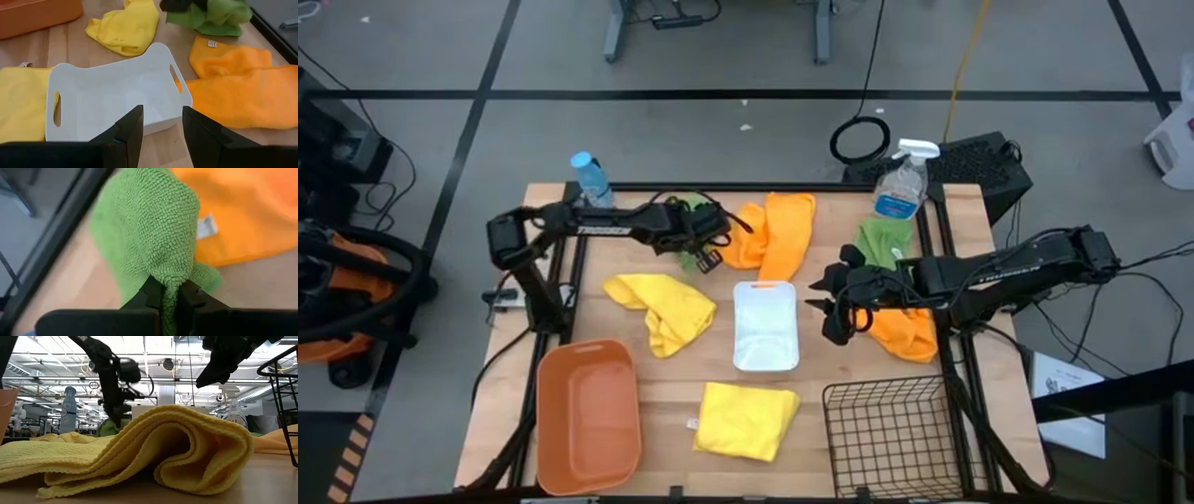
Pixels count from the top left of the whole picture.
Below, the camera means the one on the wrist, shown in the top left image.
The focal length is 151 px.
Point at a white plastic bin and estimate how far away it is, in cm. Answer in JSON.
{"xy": [116, 93], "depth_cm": 28.9}
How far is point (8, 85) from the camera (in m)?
0.281
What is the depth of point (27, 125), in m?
0.239
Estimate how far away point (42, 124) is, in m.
0.247
